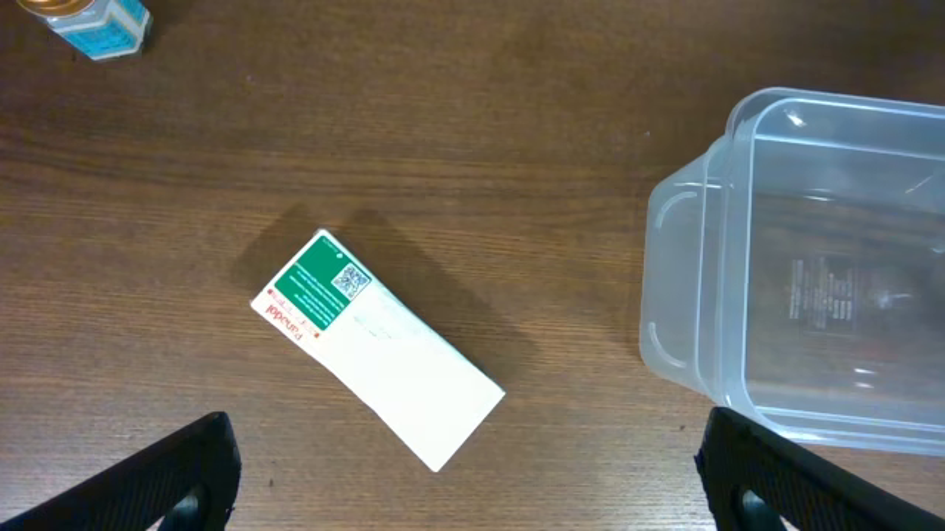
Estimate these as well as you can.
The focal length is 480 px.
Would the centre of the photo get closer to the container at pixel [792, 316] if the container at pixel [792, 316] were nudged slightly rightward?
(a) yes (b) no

(b) no

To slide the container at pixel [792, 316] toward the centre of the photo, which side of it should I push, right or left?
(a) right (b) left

(a) right

